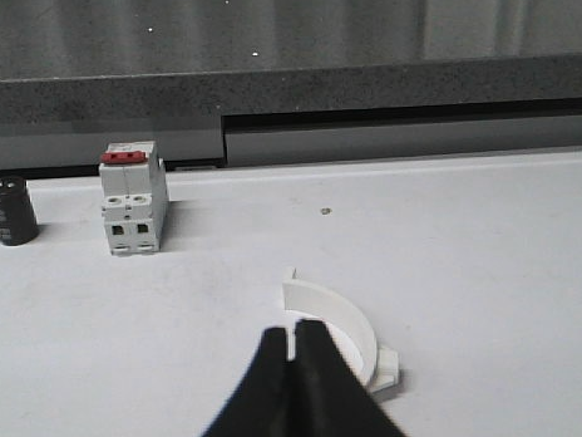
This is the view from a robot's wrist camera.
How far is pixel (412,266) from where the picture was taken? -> I'd estimate 45.8 cm.
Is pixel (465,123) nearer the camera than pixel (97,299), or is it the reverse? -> pixel (97,299)
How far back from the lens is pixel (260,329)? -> Pixel (260,329) sits about 40.4 cm away.
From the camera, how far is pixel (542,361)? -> That's 36.5 cm.
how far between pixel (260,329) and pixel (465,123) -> About 33.4 cm.
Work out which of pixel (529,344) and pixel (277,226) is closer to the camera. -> Looks like pixel (529,344).
